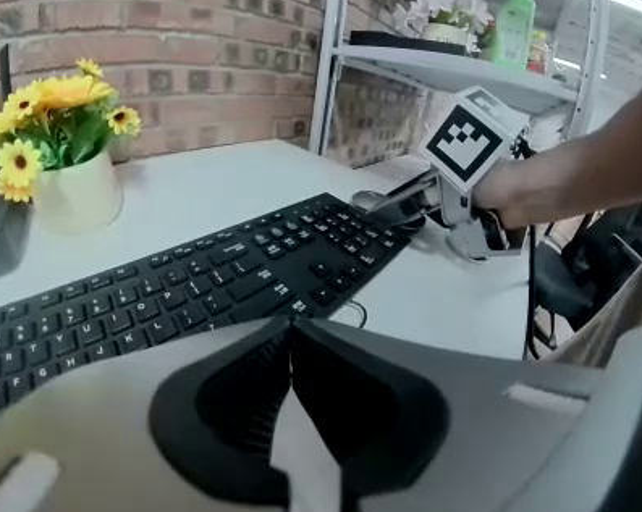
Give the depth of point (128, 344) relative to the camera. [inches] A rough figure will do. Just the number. 5
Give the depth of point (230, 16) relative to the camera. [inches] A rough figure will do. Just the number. 12
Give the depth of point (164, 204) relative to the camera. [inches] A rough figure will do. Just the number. 11
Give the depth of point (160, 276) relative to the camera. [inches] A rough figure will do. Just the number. 6
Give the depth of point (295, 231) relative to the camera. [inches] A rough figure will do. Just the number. 9
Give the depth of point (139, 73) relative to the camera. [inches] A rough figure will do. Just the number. 11
